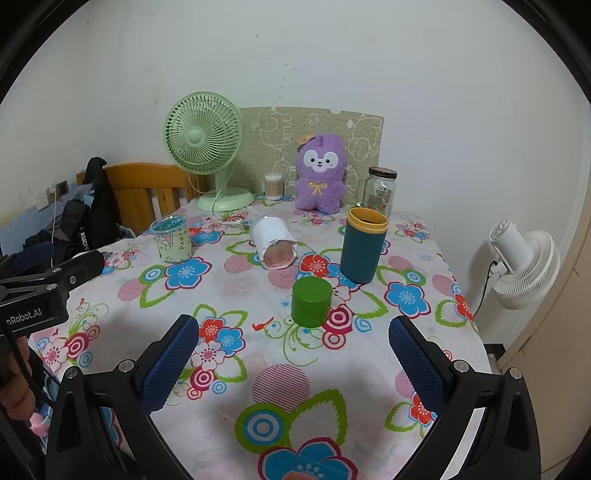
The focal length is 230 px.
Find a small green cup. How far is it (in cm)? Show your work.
Position in the image: (310, 292)
Edges: (305, 327), (315, 276)
Span in the image = √((315 - 305)² + (327 - 276)²) = 52 px
Real span ≈ 6.6 cm
Depth = focal length × real span / span in the image = 230 × 6.6 / 52 = 29.2 cm
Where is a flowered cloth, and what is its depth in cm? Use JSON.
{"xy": [272, 397], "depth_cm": 19.7}
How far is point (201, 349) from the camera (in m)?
0.24
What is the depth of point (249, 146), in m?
0.66
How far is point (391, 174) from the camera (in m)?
0.48
